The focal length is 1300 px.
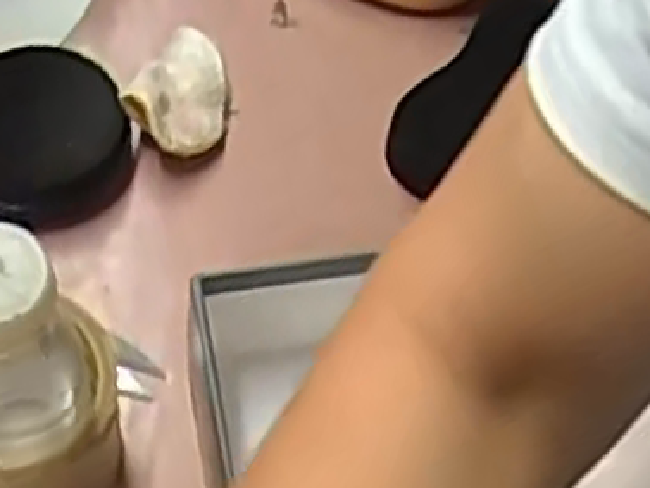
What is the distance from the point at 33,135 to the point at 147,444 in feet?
0.53

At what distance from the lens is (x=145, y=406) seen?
59.9 centimetres

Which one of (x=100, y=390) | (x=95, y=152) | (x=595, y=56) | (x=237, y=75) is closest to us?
(x=595, y=56)

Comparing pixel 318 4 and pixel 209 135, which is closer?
pixel 209 135

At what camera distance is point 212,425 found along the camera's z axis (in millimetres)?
599

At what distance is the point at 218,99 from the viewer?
2.196ft

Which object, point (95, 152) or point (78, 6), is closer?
point (95, 152)

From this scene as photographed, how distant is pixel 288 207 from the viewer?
656mm

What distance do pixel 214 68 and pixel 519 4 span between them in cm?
16.4

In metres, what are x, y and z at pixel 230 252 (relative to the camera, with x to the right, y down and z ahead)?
(-0.047, 0.004, 0.645)

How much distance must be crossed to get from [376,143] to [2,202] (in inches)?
7.54

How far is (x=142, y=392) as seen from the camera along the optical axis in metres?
0.60

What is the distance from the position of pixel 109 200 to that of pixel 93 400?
0.529ft

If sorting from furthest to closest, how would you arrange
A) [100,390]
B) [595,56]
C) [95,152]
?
[95,152] → [100,390] → [595,56]

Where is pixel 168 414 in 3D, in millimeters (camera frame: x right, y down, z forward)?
(-72, 79, 598)

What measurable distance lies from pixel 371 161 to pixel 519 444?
1.080 ft

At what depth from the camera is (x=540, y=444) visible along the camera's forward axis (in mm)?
358

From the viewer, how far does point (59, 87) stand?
63.9 centimetres

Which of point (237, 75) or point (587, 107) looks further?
point (237, 75)

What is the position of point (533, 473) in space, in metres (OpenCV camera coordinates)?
(0.055, 0.061, 0.357)

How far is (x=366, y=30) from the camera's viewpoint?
717mm

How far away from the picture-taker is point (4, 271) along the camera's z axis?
1.380 feet

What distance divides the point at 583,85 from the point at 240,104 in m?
0.39
